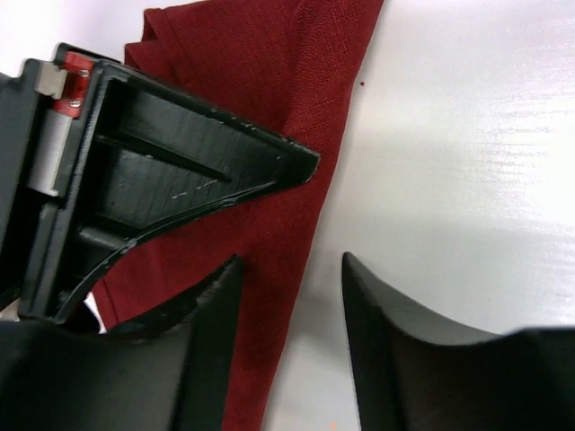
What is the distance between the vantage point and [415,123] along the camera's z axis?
146 millimetres

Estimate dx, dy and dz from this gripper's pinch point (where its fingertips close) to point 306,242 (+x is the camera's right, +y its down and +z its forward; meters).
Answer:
(0.008, -0.007, 0.014)

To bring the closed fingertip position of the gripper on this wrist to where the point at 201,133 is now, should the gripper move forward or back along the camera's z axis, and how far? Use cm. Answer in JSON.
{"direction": "back", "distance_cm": 2.1}

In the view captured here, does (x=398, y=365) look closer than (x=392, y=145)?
Yes

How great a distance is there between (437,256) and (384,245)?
22 mm

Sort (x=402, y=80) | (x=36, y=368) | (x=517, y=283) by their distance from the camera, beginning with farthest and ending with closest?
(x=402, y=80)
(x=517, y=283)
(x=36, y=368)

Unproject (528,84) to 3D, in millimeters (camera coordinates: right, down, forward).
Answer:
(84, -47, 125)

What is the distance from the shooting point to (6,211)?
0.114 m

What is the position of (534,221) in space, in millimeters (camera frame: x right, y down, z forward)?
(86, 1, 123)

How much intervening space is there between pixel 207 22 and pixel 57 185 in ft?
0.396

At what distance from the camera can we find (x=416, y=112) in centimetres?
14.6

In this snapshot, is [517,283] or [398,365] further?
[517,283]

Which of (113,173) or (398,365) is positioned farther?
(113,173)

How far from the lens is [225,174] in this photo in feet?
0.438

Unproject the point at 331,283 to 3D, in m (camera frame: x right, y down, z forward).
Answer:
(0.018, 0.031, 0.166)

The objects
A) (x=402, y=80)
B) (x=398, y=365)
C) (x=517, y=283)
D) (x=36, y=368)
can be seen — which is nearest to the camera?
(x=36, y=368)

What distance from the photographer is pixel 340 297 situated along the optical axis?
164 millimetres

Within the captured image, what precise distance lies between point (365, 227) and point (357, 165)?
1.11 inches

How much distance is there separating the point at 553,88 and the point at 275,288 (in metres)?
0.134

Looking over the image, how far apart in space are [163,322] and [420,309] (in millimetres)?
65

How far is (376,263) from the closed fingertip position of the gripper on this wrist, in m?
0.039

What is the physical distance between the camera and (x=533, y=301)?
124 millimetres

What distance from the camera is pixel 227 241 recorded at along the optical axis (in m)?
0.189

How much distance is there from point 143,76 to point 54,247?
6.8cm

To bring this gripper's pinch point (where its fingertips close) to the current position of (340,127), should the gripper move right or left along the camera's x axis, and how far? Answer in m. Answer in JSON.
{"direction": "right", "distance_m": 0.023}

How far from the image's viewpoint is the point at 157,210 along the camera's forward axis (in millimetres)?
133

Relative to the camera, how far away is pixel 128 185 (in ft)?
0.424
